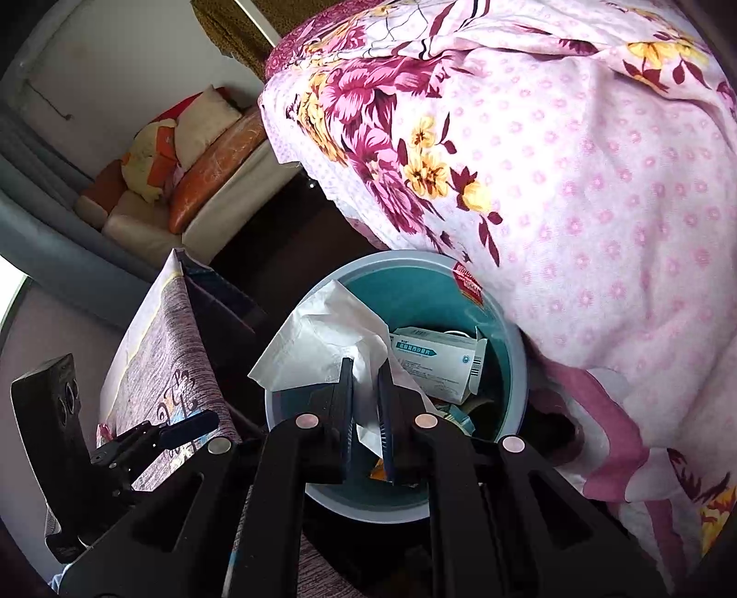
Find the white tissue. Give the pixel, then the depth in mm. Format: JSON
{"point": [323, 341], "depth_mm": 126}
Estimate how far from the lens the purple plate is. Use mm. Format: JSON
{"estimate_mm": null}
Does this frame include the white medicine box? Format: JSON
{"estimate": true}
